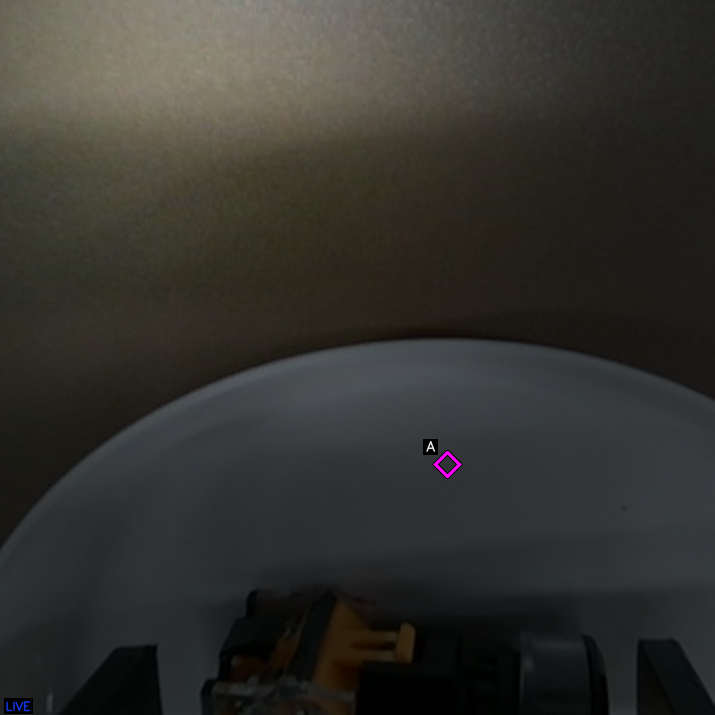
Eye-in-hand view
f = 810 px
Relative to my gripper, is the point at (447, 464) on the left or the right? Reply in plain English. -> Right.
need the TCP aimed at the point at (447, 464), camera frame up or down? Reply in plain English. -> Up, in the camera frame.
